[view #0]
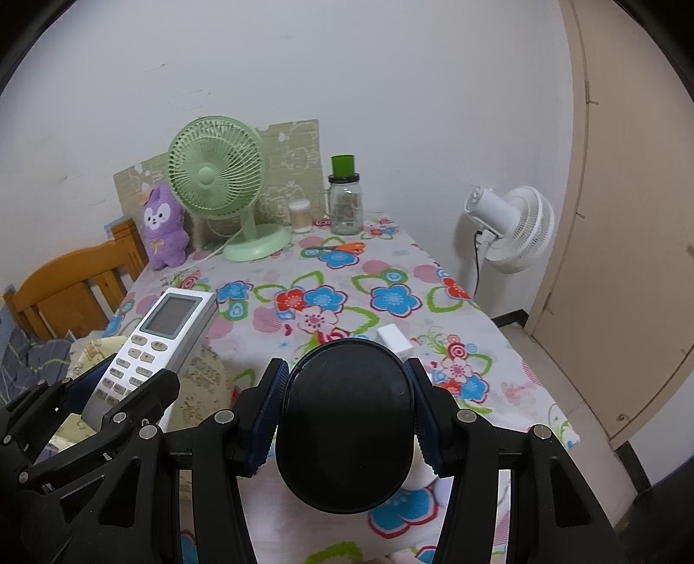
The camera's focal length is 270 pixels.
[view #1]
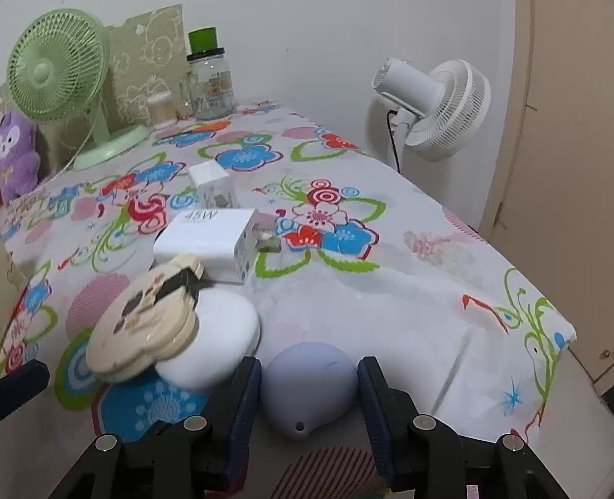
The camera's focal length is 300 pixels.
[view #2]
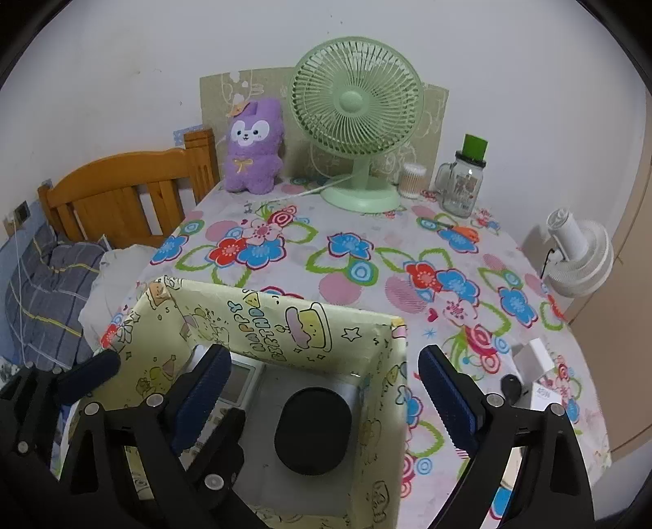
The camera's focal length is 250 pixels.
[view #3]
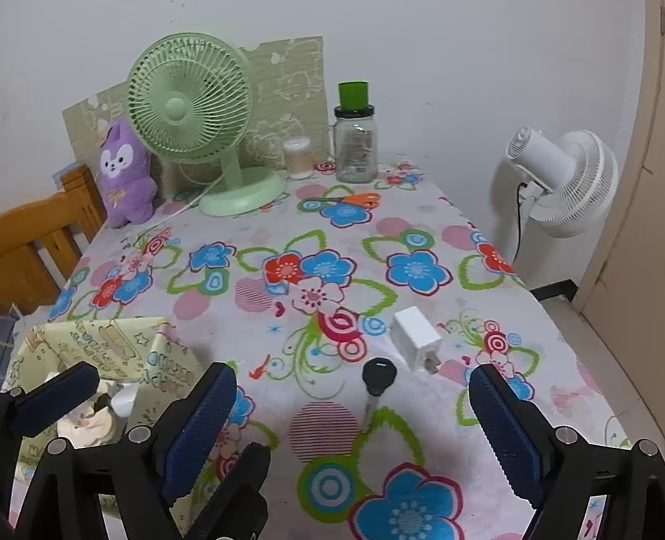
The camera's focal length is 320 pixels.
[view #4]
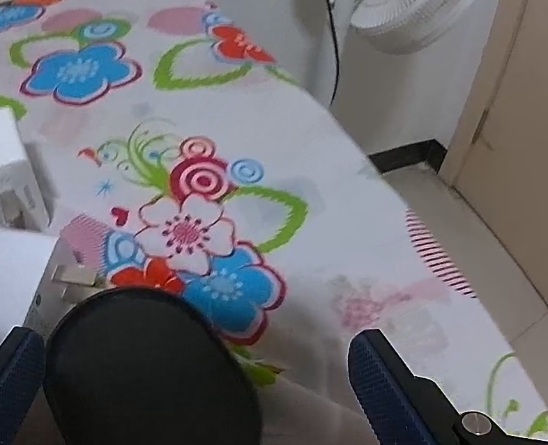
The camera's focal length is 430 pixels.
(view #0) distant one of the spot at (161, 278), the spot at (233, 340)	The spot at (161, 278)
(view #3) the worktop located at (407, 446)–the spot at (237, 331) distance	8.2 inches
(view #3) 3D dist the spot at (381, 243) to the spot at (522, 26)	26.6 inches
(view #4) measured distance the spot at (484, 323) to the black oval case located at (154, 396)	5.0 inches
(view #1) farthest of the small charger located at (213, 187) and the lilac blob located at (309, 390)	The small charger
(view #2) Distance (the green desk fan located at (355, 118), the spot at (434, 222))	10.1 inches
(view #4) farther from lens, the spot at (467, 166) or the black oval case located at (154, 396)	The spot at (467, 166)
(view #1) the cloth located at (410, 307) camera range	5.6 inches
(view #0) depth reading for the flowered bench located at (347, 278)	18.5 inches
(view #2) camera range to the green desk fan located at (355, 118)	12.5 inches
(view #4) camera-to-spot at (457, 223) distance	47.2 inches
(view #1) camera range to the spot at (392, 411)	3.0 inches
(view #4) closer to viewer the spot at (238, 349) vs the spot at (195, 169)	The spot at (238, 349)
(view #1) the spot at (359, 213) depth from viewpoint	8.6 inches
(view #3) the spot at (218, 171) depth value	25.8 inches
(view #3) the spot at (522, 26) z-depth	20.0 inches
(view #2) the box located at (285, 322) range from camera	6.8 inches
